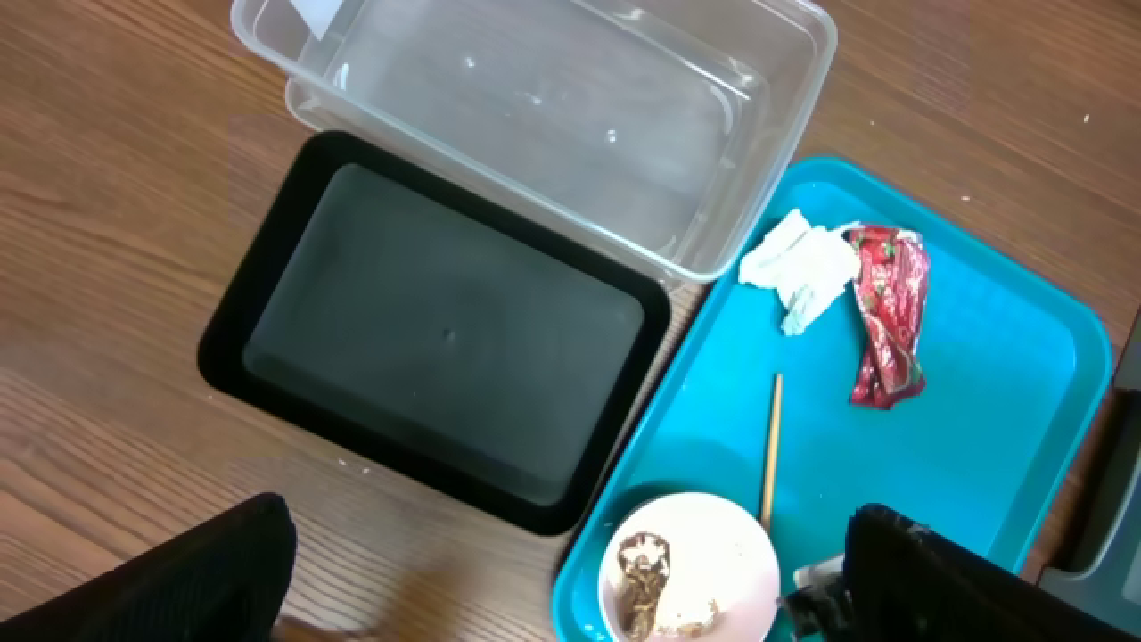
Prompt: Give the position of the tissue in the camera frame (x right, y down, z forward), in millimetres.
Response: (161, -39, 412)

